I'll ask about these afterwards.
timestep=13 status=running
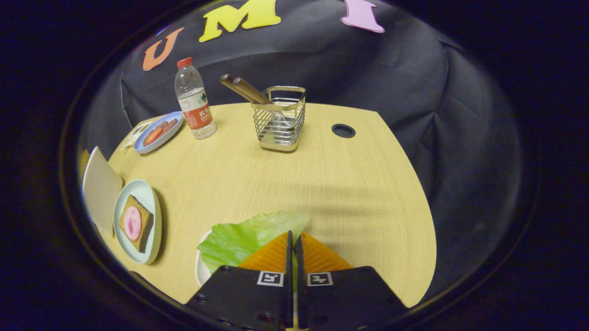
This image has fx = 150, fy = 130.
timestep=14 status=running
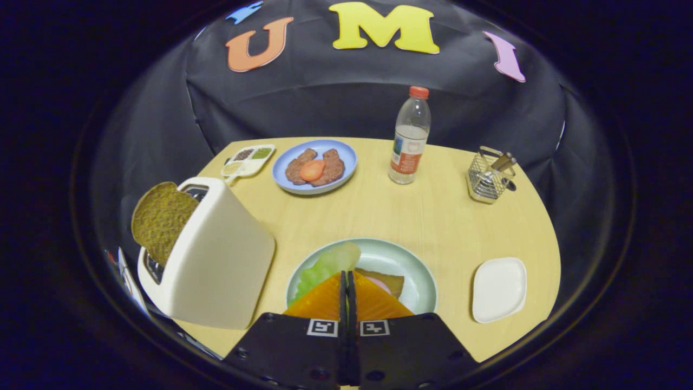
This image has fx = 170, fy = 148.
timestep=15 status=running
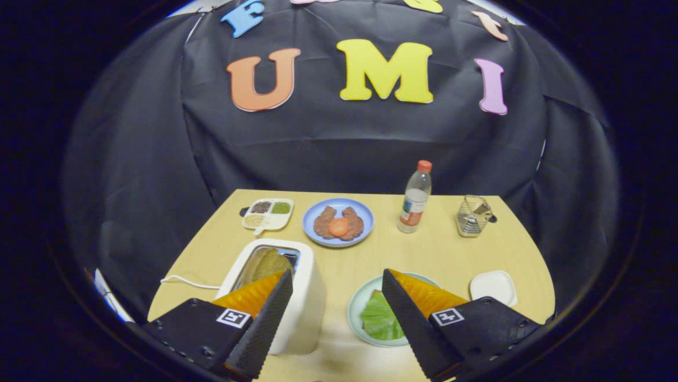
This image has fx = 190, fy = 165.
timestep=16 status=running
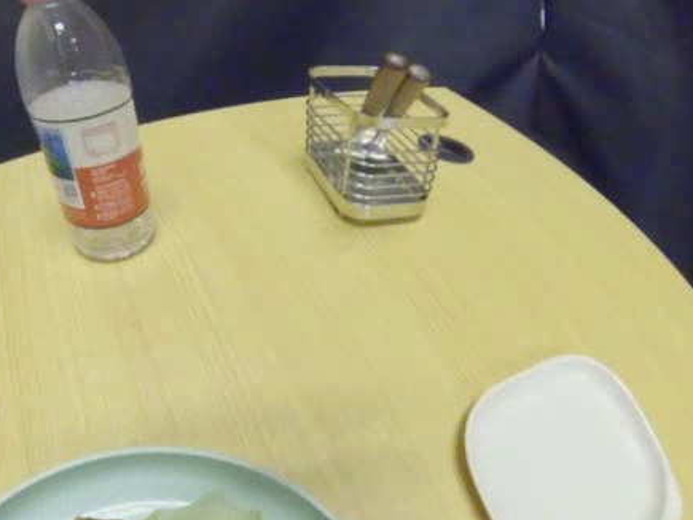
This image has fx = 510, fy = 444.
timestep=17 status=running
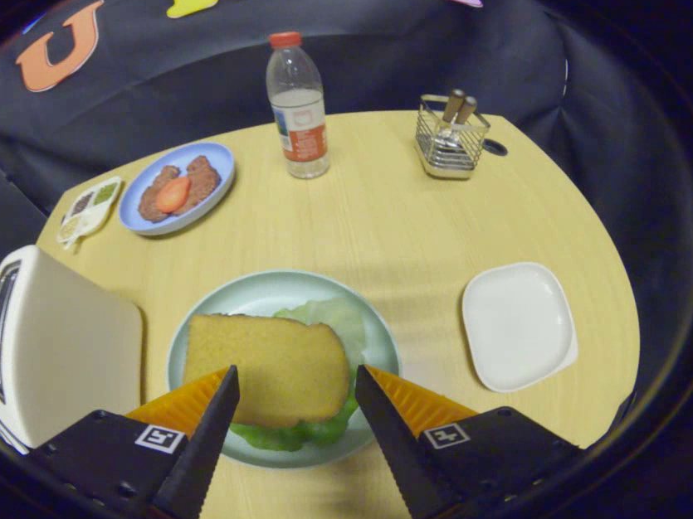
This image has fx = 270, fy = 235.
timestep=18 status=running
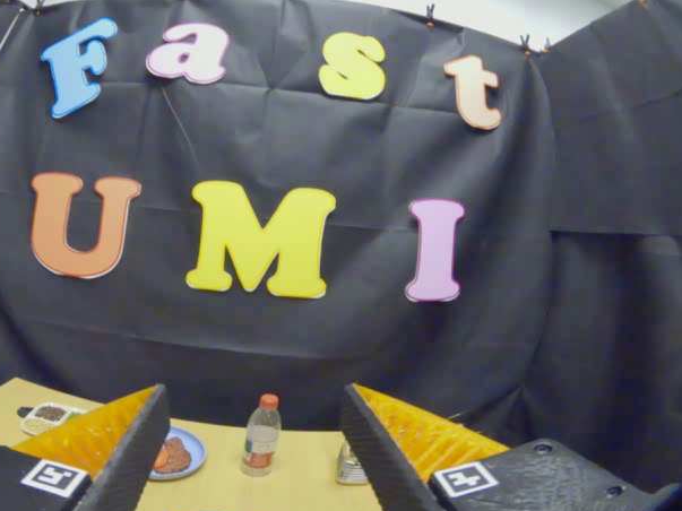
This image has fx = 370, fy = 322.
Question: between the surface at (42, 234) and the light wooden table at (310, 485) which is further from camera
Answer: the surface at (42, 234)

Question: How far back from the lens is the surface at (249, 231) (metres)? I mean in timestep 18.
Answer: about 0.875 meters

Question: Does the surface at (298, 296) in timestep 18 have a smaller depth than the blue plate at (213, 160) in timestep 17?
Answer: no

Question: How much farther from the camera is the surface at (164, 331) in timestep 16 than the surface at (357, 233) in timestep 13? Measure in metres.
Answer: 0.130 meters

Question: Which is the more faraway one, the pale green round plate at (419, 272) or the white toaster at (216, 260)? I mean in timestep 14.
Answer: the pale green round plate

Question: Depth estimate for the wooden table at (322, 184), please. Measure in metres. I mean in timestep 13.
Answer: about 0.226 meters

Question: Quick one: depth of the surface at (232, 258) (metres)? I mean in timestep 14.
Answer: about 0.163 meters

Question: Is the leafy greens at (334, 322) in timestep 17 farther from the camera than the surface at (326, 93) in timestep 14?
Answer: no

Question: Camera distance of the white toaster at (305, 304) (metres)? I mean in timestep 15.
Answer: about 0.192 meters

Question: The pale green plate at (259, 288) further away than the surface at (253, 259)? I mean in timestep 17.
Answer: no

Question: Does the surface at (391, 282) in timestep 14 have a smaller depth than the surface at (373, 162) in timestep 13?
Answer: yes

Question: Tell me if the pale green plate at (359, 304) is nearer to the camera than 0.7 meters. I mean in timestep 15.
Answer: yes

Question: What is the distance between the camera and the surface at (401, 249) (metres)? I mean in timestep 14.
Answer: about 0.236 meters

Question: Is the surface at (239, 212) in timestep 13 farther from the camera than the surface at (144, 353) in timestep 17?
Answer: no

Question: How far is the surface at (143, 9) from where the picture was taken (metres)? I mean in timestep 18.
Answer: about 0.750 meters

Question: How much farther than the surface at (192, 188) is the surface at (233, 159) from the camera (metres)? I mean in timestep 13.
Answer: about 0.052 meters

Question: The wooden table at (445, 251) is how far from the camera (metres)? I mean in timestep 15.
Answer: about 0.430 meters

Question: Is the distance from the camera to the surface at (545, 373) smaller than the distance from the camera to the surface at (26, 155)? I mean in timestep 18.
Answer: no

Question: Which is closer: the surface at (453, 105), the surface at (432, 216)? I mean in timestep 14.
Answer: the surface at (432, 216)

